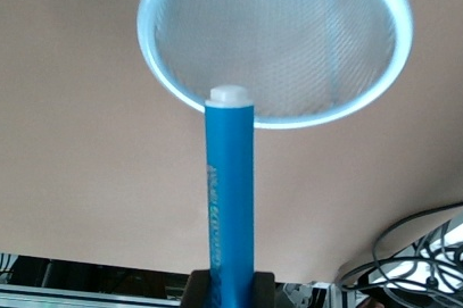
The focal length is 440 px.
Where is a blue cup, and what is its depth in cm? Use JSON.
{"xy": [279, 13], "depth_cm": 21.3}
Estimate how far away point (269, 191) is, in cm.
46.0
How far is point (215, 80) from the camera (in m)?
0.185
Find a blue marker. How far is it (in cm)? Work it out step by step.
Location: (231, 241)
Edge pixels: (209, 248), (254, 248)
Apparent size = 254 − 209 = 45 px
Real size ≈ 1.5 cm
Depth = focal length × real size / apparent size = 440 × 1.5 / 45 = 14.7 cm
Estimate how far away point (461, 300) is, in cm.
67.0
